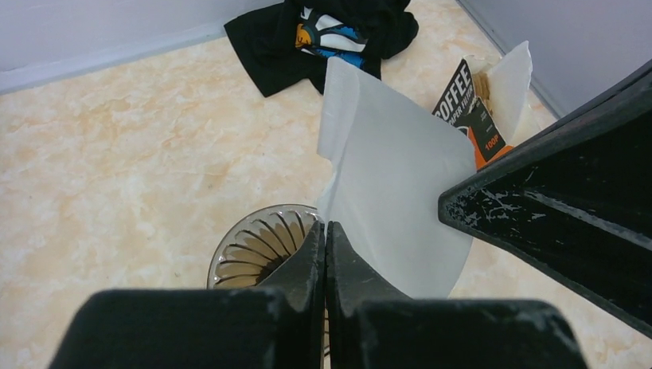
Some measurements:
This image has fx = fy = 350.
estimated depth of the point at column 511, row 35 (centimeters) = 68
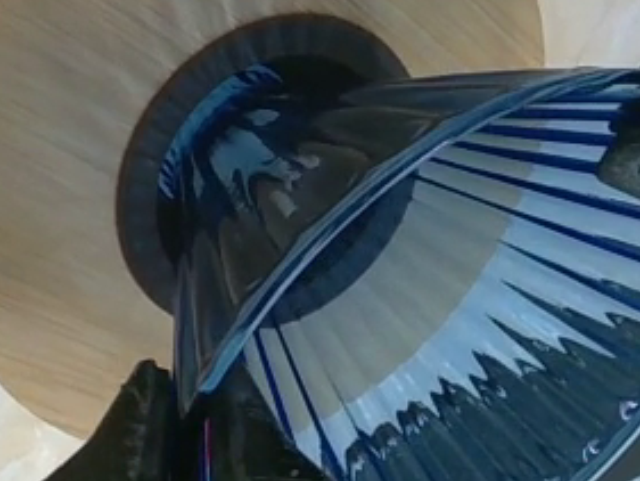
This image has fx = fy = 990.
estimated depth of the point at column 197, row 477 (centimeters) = 12
